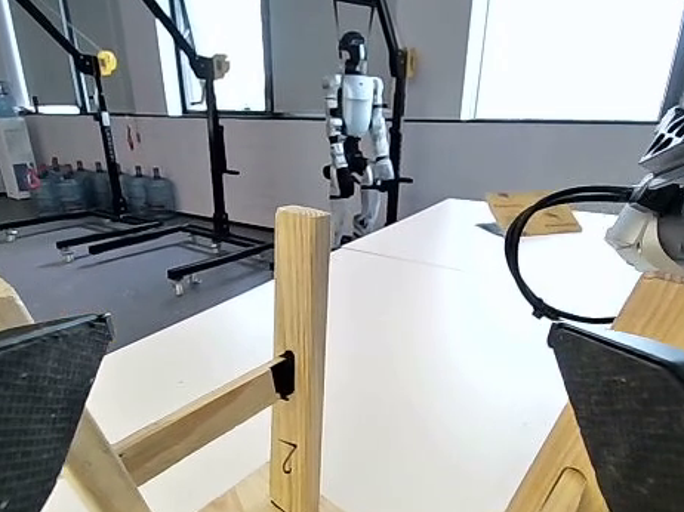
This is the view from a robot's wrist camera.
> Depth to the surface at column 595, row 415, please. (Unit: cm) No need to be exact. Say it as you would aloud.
Eight centimetres
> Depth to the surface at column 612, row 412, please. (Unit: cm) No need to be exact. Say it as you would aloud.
Eight centimetres
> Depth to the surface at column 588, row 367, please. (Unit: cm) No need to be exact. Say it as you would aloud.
Eight centimetres
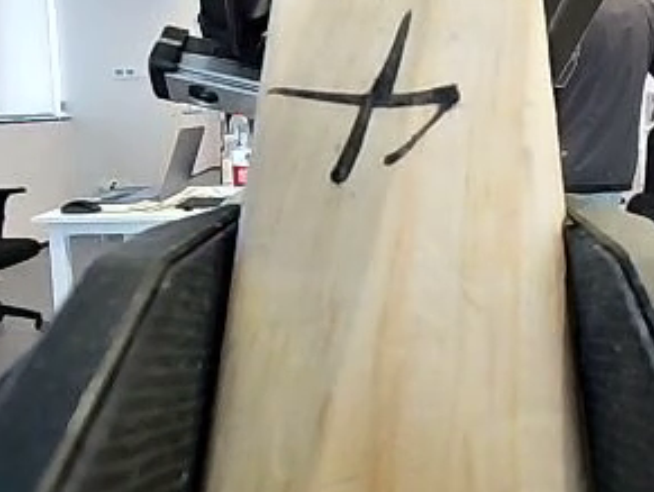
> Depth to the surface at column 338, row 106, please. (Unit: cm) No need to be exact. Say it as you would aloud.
Nine centimetres
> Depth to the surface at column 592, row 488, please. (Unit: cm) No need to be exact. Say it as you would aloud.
Seven centimetres
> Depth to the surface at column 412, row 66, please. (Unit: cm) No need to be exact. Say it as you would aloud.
Nine centimetres
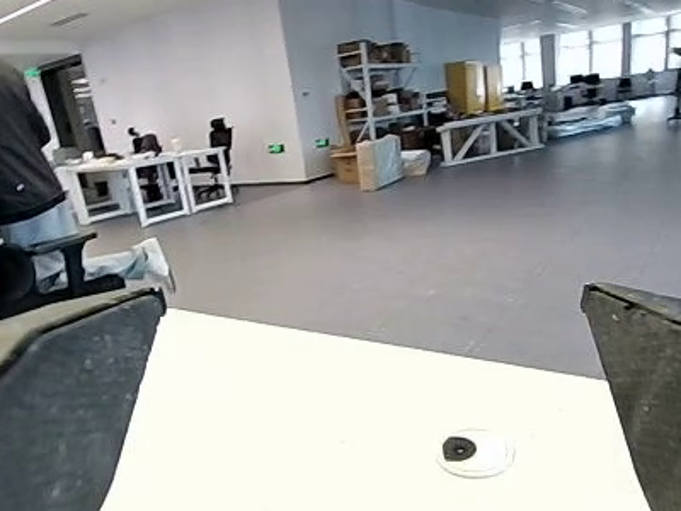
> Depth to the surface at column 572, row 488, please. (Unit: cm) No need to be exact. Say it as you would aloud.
Thirty-four centimetres
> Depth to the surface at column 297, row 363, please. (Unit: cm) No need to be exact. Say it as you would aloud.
Fifty-eight centimetres
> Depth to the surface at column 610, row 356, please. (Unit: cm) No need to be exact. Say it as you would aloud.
Nine centimetres
